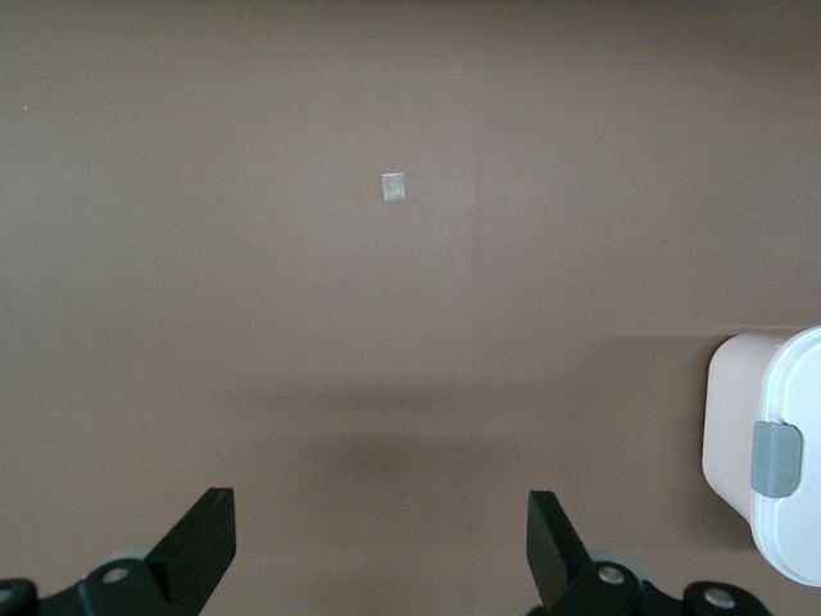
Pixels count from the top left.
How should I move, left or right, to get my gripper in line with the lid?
Right.

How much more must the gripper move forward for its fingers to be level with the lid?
About 25.8 centimeters.

